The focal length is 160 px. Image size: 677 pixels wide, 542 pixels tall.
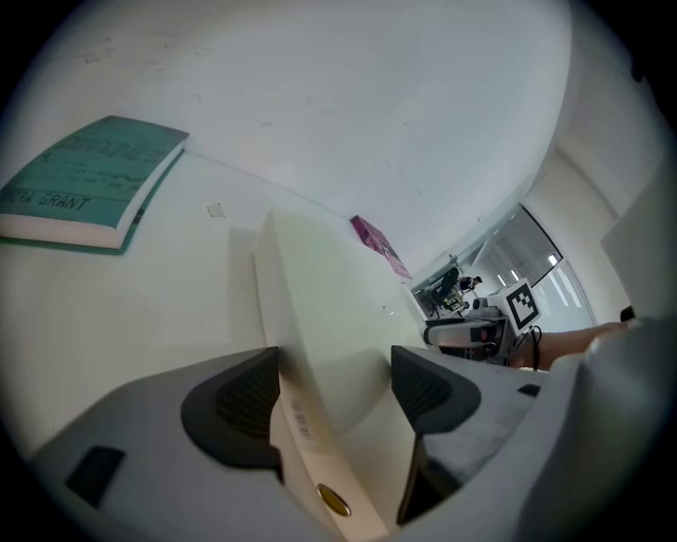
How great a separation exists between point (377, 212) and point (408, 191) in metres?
0.14

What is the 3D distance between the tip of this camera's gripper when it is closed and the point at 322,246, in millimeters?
78

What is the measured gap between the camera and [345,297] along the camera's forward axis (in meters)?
0.11

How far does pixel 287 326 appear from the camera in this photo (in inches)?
3.53

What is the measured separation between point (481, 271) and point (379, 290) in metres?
7.83

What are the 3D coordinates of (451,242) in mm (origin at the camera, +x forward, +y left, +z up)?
(1306, -1051, 262)

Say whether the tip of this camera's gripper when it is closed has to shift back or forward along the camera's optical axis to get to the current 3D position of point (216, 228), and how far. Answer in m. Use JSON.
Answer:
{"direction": "forward", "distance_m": 0.045}

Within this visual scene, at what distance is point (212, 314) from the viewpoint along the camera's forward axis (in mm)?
106

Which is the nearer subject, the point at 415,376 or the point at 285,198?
the point at 415,376

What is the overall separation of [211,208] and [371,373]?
9.65 inches

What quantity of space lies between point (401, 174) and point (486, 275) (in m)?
7.40

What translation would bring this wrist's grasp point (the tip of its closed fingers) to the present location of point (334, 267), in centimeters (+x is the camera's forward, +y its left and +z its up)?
(1.1, 1.1, 5.6)

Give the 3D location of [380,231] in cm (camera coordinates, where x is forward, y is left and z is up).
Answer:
(62.7, -16.8, 16.1)

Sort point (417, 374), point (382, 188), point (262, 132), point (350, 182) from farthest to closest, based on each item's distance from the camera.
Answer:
point (382, 188), point (350, 182), point (262, 132), point (417, 374)

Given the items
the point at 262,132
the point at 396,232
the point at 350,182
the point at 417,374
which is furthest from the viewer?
the point at 396,232

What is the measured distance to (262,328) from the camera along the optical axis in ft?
0.43

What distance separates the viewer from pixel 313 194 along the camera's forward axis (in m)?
0.39

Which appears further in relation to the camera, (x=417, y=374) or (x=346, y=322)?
(x=346, y=322)

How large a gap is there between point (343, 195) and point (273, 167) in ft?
0.68

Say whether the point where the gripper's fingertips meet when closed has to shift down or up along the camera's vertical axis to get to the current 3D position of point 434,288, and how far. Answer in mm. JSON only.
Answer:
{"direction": "down", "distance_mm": 364}

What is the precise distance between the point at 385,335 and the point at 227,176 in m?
0.34

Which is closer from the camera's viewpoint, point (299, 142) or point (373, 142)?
point (299, 142)

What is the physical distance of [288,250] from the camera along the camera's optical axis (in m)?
0.11

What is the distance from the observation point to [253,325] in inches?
5.01

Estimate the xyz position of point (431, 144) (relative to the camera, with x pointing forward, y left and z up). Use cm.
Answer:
(37.3, -28.2, 38.8)

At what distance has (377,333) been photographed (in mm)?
111

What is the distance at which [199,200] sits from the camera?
0.15 metres
